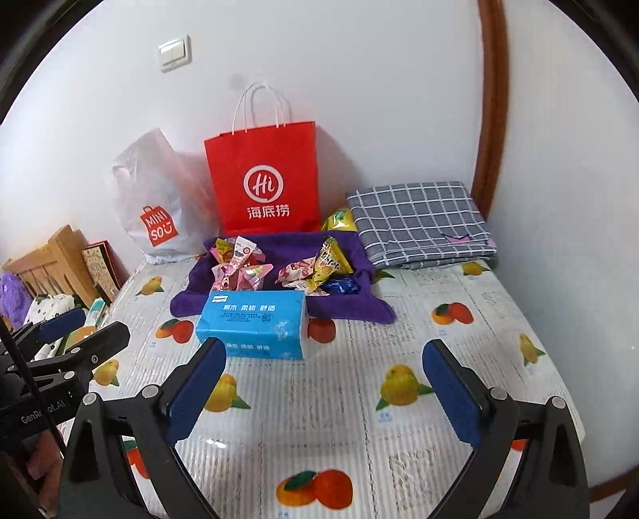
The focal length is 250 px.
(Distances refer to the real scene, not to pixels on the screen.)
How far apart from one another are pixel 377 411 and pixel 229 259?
381 millimetres

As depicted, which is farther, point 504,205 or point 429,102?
point 504,205

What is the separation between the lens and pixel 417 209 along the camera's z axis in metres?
0.558

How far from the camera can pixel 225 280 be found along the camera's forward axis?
412mm

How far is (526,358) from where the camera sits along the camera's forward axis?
0.280 metres

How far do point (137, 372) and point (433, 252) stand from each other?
600 mm

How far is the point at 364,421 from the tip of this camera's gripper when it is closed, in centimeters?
19.6

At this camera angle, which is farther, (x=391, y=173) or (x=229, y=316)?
(x=391, y=173)

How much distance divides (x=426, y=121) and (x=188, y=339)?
2.298 feet

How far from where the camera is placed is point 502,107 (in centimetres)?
39.8

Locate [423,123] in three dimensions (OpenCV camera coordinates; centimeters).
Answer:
(24.6, -36.9, 49.6)

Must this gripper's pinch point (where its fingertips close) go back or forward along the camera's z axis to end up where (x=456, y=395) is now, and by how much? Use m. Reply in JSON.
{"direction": "back", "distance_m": 0.055}

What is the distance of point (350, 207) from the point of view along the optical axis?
0.563 m

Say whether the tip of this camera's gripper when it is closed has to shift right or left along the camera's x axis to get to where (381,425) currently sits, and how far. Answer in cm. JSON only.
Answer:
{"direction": "right", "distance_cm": 6.7}

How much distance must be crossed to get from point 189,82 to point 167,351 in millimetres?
587

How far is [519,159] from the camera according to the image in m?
0.421

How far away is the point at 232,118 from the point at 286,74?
0.162 m

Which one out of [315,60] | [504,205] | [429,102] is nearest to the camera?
[315,60]

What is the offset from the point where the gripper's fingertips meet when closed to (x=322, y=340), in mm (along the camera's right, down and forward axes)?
(-4, 67, 230)

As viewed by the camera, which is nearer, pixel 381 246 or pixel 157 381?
pixel 157 381

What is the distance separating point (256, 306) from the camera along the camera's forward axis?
0.337 metres

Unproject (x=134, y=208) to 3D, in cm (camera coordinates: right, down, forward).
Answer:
(-44.3, -14.7, 43.3)

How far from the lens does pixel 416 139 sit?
525mm

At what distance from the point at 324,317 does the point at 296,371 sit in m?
0.104

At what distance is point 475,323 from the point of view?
358mm

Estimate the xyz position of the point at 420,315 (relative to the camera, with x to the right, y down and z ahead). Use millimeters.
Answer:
(159, 74, 384)

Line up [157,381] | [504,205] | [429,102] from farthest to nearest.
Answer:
[504,205] → [429,102] → [157,381]
